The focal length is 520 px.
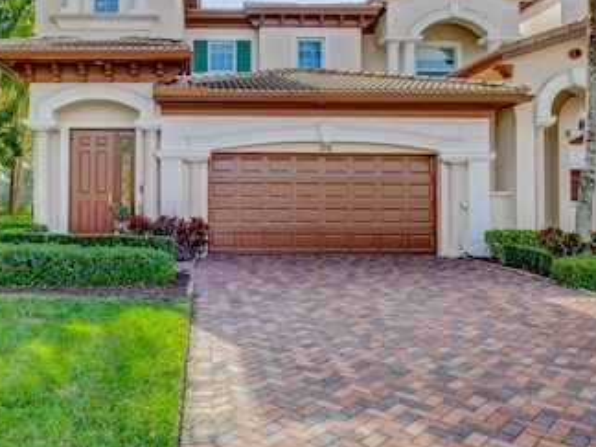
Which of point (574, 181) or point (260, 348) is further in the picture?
point (574, 181)

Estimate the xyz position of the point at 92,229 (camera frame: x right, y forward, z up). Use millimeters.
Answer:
(-5001, 12144, -140)

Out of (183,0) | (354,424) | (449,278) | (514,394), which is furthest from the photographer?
(183,0)

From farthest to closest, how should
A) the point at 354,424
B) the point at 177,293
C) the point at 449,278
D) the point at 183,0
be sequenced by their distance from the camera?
the point at 183,0 > the point at 449,278 > the point at 177,293 > the point at 354,424

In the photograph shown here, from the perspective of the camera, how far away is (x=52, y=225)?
1199cm

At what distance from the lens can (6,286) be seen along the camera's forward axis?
7814mm

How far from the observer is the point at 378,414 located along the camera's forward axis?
172 inches

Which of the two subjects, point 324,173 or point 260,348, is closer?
point 260,348

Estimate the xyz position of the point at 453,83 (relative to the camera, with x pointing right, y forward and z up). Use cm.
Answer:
(364, 1327, 342)

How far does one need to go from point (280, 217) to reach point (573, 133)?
865 cm

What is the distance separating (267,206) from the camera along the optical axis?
12.3m

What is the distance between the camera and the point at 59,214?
11957mm

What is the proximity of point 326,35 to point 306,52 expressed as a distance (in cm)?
85

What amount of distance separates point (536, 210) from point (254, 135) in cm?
701

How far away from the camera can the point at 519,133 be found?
13584 mm

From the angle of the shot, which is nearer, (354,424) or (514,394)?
(354,424)

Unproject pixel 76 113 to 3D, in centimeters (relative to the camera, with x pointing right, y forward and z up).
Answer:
(-546, 1200, 271)

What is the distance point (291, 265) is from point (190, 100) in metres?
4.35

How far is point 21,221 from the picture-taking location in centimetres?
1342

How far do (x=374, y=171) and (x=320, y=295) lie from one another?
520cm

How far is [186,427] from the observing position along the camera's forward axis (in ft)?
12.8

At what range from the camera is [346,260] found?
11.7 m

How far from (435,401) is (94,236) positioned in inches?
295
